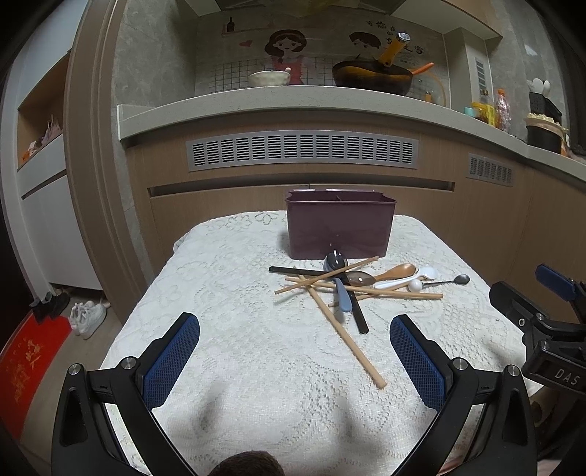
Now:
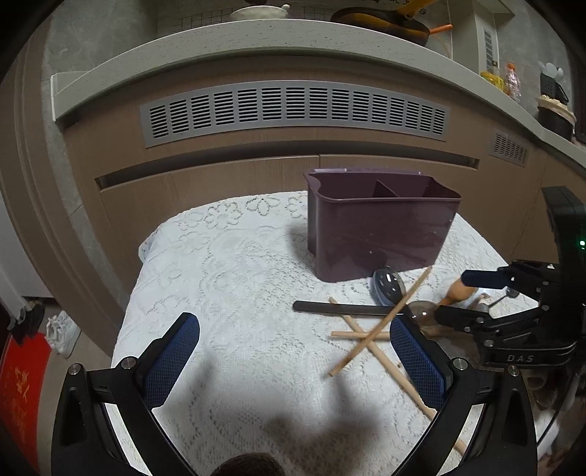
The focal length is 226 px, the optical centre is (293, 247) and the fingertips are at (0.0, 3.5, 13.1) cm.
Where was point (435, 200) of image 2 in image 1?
[371, 203]
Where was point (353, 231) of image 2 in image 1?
[310, 225]
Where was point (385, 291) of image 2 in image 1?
[330, 263]
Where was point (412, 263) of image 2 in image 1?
[365, 255]
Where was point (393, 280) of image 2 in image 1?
[340, 257]
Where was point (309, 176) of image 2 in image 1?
[288, 192]
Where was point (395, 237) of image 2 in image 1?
[345, 231]
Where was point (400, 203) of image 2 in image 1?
[343, 204]
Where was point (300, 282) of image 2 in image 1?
[278, 259]
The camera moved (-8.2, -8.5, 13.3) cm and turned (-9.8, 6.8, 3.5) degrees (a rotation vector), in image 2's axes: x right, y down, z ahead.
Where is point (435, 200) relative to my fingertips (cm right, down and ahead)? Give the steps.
Match in image 1: (371, 203)
Lens distortion: too large to triangulate
Depth by eye ≈ 20.9 cm
Right of the camera ≈ 15.6 cm
Down from the camera ≈ -5.2 cm
From the fingertips = (right, down, depth) − fingertips = (15.6, -5.2, 20.9) − (0.0, 3.5, 13.1) = (15.6, -8.7, 7.8) cm
Between the fingers? no
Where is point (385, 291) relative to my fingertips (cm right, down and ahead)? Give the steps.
Match in image 1: (330, 263)
Lens distortion: too large to triangulate
Depth by eye ≈ 22.8 cm
Right of the camera ≈ 9.9 cm
Down from the camera ≈ 4.8 cm
From the fingertips = (right, down, depth) − fingertips = (9.9, 4.8, 22.8) − (0.0, 3.5, 13.1) = (9.9, 1.3, 9.7) cm
Between the fingers? no
